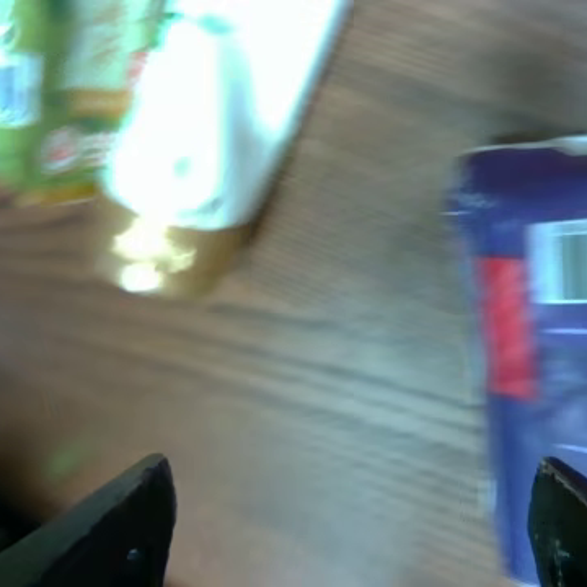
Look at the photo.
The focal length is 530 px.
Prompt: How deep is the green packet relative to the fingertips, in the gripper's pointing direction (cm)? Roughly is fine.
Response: 9

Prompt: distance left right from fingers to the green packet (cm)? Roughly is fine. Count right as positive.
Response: -9

